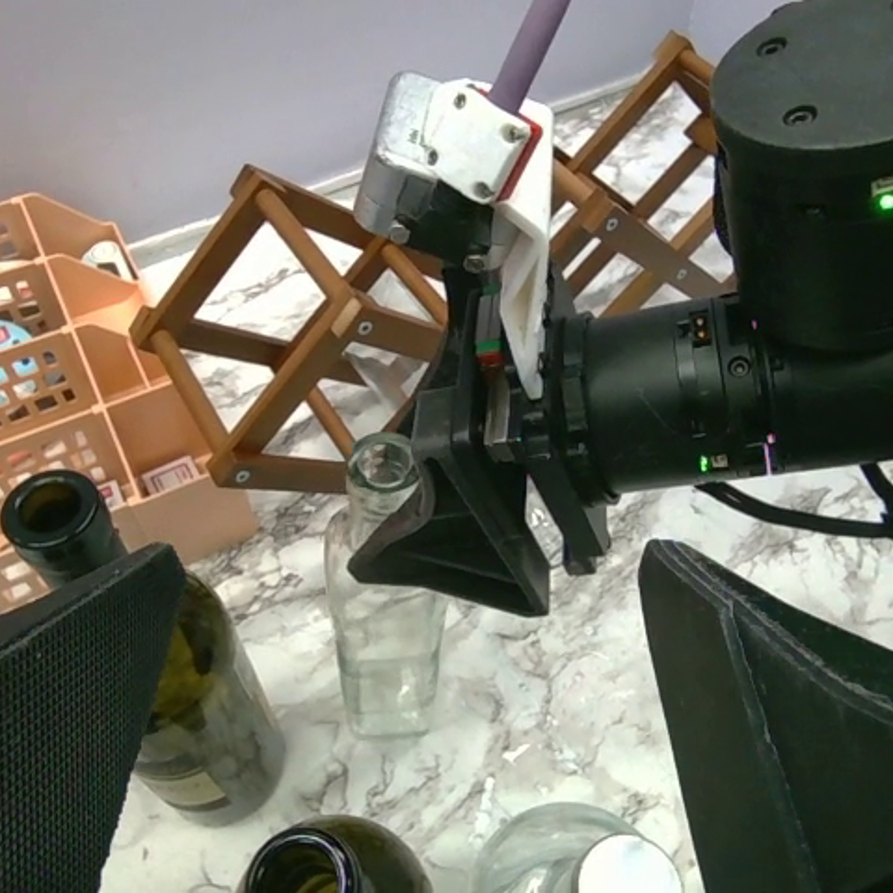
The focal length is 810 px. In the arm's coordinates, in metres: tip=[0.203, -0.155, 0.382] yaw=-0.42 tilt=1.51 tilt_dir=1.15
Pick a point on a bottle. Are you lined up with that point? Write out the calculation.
Bottle: pixel (333, 854)
Going straight down, the gripper lands at: (401, 889)
Error right in the picture ≈ -0.024 m
Error up in the picture ≈ -0.017 m, ignoring height (the point only appears above the landing spot because of the viewpoint)
Picture right, in the arm's axes = (cos(yaw), sin(yaw)) = (cos(-0.42), sin(-0.42)) = (0.913, -0.408)
Picture up, in the arm's axes = (-sin(yaw), cos(yaw)) = (0.408, 0.913)
Move = error right × picture right + error up × picture up = -0.024 × (0.913, -0.408) + (-0.017) × (0.408, 0.913) = (-0.029, -0.006) m
Goal = tip + move = (0.203, -0.155) + (-0.029, -0.006) = (0.174, -0.161) m
Distance to move = √((-0.029)² + (-0.006)²) = 0.030 m
Lined up (within 0.02 m)? 0.030 ≥ 0.02, so no
